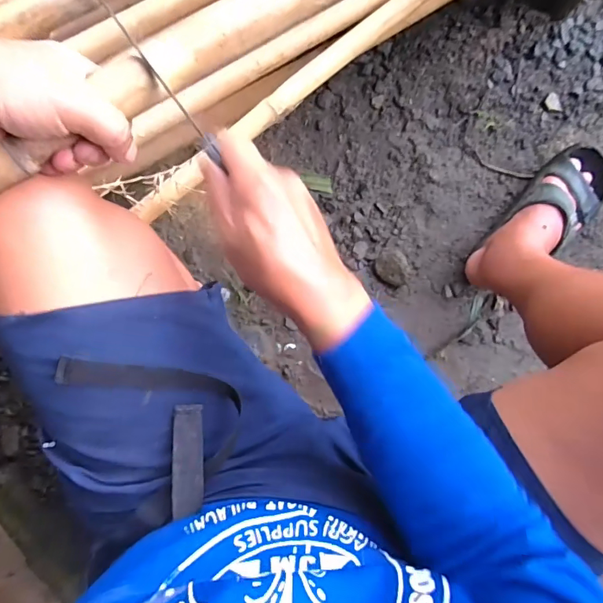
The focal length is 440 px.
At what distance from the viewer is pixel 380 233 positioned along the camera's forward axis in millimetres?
760

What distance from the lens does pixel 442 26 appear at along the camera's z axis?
0.715 metres

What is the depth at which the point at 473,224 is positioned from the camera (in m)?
0.741

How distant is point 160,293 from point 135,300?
0.91 inches

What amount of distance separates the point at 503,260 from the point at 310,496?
1.470 ft

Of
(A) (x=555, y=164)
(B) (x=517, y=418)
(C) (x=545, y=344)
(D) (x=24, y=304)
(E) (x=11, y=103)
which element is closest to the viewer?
(E) (x=11, y=103)

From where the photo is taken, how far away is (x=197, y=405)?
402 mm

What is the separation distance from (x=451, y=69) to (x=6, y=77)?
0.665 metres

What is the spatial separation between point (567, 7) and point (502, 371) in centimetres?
60.7

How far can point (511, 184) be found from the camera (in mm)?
734

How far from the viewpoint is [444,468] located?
0.297 metres

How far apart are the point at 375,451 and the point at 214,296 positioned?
23.7cm

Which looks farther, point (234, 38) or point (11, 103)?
point (234, 38)

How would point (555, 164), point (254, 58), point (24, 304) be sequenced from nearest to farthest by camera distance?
1. point (24, 304)
2. point (254, 58)
3. point (555, 164)

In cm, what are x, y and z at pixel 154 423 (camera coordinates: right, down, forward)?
(-12.5, 10.4, 38.6)

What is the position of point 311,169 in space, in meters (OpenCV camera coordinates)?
(0.019, -0.225, 0.752)

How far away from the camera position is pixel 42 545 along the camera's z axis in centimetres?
73.4

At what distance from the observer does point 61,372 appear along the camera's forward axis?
0.352m

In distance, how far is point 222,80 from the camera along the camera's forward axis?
0.534 metres

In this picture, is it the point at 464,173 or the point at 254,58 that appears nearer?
the point at 254,58

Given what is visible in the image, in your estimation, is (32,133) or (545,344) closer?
(32,133)

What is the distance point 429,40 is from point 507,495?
705 millimetres

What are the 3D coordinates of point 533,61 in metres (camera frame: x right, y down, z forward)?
(0.388, -0.400, 0.716)
